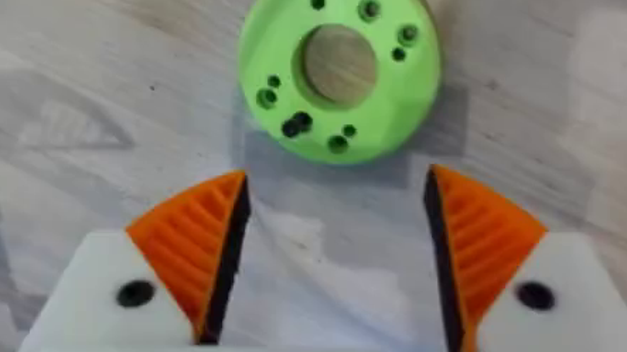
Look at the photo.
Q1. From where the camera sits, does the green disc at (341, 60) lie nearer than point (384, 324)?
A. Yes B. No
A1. A

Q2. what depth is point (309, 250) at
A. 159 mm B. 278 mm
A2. B

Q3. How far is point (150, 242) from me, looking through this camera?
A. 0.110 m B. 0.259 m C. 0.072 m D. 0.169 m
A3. D

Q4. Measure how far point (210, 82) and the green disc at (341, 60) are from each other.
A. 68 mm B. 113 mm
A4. A

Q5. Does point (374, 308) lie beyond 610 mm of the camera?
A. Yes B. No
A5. B

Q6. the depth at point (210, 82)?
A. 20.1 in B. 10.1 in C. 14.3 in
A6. B

